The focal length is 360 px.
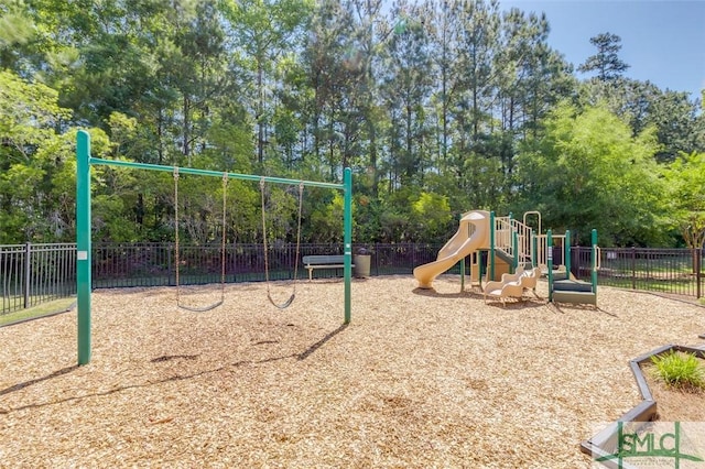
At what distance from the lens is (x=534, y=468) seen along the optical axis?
227 cm

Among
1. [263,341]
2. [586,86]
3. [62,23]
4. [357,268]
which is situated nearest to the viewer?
[263,341]

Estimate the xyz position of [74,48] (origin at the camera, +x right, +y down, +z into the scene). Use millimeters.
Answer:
(-11124, -7423, 14234)

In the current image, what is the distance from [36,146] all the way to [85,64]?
4.21 meters

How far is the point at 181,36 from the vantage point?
58.6ft

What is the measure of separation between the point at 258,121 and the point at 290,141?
2135mm

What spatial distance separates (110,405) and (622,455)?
4.00 metres

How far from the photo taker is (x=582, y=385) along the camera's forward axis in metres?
3.59

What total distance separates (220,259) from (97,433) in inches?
507

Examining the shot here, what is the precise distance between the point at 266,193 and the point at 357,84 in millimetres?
9188

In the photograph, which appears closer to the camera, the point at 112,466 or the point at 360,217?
the point at 112,466

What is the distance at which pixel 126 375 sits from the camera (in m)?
3.75

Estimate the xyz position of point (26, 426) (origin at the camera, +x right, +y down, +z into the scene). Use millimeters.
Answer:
(-2515, 1485, 2750)

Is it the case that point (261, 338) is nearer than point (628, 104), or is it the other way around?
point (261, 338)

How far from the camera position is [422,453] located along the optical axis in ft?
7.99

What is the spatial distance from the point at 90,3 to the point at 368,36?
1367cm

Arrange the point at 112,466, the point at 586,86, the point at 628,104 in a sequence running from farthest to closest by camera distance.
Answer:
1. the point at 628,104
2. the point at 586,86
3. the point at 112,466

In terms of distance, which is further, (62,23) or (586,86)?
(586,86)

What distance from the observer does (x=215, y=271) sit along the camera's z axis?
14.4 m

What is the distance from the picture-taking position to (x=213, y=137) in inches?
612

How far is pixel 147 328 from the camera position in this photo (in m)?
5.57

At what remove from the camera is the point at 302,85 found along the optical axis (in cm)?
2142

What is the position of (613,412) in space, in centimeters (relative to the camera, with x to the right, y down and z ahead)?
(221, 151, 302)
